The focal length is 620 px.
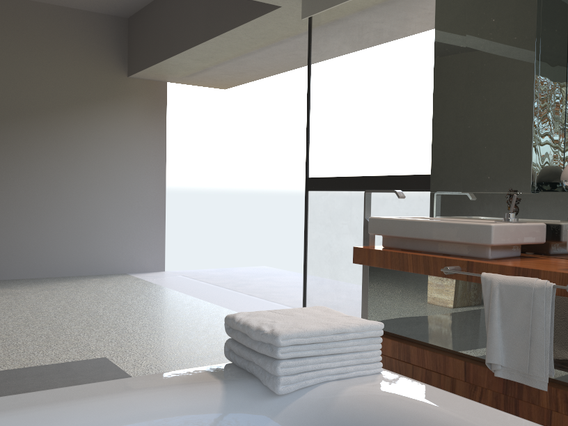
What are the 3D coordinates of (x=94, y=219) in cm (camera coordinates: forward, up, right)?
(717, -8, -218)

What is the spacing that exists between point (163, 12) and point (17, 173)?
2.32 m

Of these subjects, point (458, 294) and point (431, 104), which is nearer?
point (458, 294)

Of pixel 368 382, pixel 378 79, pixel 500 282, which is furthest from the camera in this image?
pixel 378 79

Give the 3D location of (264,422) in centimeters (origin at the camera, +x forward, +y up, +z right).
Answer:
(140, -48, -4)

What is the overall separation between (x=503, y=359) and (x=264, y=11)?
336 cm

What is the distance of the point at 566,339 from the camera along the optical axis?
2.10m

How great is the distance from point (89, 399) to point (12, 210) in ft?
19.5

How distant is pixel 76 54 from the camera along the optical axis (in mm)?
7004

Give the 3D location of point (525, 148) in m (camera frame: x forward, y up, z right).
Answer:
(2.70, 0.28, 1.07)

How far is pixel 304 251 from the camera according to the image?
433cm

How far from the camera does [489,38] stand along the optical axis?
2.87 m

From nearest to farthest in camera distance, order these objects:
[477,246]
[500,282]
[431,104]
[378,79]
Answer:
1. [500,282]
2. [477,246]
3. [431,104]
4. [378,79]

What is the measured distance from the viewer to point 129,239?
739cm

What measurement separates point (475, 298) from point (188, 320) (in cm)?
271

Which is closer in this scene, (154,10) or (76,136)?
(154,10)

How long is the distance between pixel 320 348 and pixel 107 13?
6.60 metres

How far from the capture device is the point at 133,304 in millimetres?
5308

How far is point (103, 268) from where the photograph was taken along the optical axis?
724cm

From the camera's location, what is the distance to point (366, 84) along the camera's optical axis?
21.2ft

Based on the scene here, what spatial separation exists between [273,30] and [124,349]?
2.83m

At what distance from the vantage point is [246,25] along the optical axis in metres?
4.98

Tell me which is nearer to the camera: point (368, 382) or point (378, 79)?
point (368, 382)
